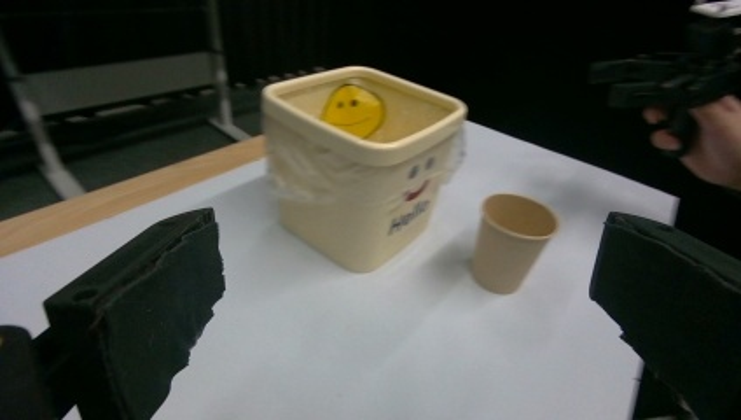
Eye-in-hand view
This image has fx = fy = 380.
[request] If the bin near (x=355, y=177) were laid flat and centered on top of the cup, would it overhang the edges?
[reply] yes
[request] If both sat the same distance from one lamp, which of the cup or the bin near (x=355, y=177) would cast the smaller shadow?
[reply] the cup
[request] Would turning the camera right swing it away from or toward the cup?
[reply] toward
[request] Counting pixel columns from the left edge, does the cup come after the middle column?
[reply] yes
